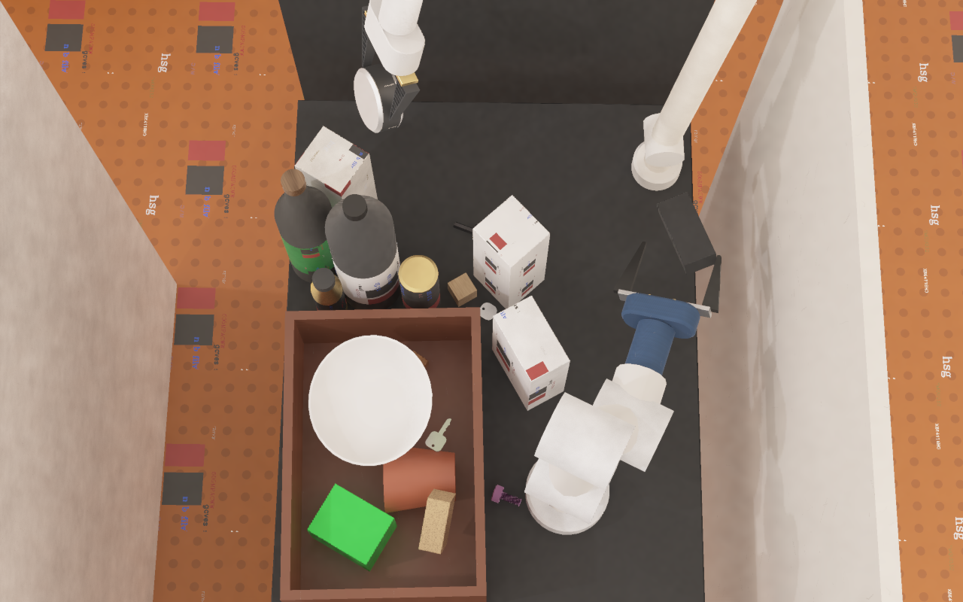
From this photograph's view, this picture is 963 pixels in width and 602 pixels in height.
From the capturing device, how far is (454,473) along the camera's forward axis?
6.574ft

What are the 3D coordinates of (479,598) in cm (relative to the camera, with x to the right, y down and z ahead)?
(-0.2, 38.1, 194.8)

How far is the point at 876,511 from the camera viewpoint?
1.47 metres

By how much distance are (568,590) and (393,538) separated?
246 millimetres

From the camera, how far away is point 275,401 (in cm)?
308.1

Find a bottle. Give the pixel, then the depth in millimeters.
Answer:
[327,290], 2035 millimeters

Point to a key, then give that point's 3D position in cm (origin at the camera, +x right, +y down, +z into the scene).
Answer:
(438, 438), at (-5.8, 18.3, 203.2)

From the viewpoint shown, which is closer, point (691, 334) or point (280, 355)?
point (691, 334)

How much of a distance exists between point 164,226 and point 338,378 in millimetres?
1273

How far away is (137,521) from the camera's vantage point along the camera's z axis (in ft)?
9.26

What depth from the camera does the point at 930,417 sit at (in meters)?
3.07

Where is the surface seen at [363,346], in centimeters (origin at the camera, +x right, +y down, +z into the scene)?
(-15.7, 6.0, 202.1)

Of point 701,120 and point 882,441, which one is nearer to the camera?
point 882,441

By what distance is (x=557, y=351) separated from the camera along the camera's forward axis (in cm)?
196.5

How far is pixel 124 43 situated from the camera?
331.6 centimetres

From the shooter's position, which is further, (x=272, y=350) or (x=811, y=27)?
(x=272, y=350)

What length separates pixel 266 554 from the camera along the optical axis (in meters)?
2.99

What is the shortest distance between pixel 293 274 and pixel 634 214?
0.50 meters

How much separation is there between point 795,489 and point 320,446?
0.65 m
